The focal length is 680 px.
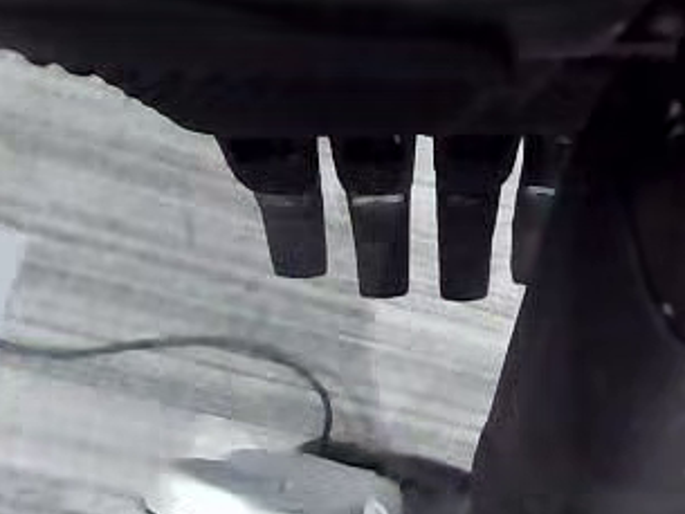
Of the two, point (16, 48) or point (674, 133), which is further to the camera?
point (16, 48)

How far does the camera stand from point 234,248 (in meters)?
0.658

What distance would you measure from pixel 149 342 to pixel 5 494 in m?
0.174

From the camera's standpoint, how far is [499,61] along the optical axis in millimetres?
62

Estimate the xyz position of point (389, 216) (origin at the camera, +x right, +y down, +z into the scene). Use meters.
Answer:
(0.011, -0.009, 0.150)

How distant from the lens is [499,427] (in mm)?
65

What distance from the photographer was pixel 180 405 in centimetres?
63.6

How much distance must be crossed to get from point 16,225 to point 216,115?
2.080 ft

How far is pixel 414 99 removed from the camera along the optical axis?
75 millimetres

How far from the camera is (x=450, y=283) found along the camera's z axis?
166 mm

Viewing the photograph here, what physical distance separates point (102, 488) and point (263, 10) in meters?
0.647

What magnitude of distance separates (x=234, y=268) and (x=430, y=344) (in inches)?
7.53

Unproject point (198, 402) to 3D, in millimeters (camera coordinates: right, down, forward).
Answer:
(-126, 132, 635)

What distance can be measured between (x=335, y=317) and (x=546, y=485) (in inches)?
23.27

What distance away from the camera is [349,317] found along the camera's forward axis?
0.646 metres

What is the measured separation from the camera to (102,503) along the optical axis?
630mm

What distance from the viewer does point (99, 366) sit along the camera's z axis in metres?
0.646

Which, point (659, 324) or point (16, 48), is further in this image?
point (16, 48)

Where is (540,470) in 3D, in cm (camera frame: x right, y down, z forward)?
(1.7, 1.9, 5.7)

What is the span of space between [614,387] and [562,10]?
0.029 meters
